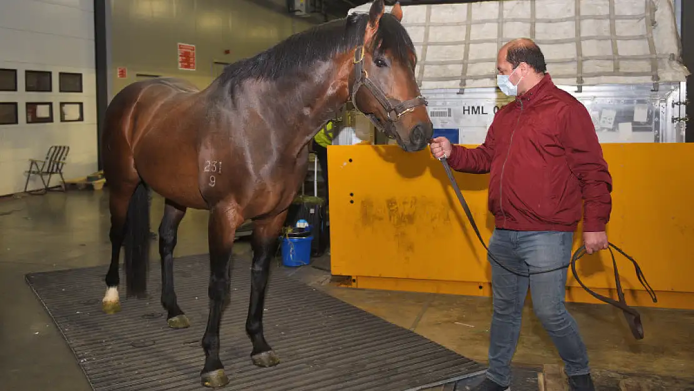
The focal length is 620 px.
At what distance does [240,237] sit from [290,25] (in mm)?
13216

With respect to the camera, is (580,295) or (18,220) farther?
(18,220)

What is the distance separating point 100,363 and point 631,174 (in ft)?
12.8

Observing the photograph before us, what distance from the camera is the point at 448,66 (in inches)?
244

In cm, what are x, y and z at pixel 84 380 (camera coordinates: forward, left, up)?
(345, 146, -103)

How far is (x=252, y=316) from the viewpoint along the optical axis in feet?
12.3

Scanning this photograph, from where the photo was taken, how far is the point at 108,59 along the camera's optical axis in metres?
12.9

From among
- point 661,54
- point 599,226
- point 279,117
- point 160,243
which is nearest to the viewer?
point 599,226

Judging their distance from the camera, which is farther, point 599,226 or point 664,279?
point 664,279

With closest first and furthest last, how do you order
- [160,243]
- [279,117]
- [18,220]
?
[279,117] → [160,243] → [18,220]

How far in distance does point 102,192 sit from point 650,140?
9874 mm

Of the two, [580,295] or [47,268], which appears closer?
[580,295]

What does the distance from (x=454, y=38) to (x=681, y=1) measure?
7.34ft

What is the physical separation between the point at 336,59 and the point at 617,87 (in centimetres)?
375

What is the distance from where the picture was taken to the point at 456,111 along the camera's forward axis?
627 cm

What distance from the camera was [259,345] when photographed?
12.0 ft

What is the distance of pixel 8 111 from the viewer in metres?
11.2

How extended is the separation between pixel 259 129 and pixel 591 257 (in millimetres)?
2872

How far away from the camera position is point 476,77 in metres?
5.95

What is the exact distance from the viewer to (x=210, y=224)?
3.41m

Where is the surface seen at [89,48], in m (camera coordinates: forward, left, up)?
(12.84, 5.34, 3.04)

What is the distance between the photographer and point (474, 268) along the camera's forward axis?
199 inches

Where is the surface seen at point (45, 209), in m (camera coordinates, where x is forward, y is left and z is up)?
(9.86, 4.79, -0.23)
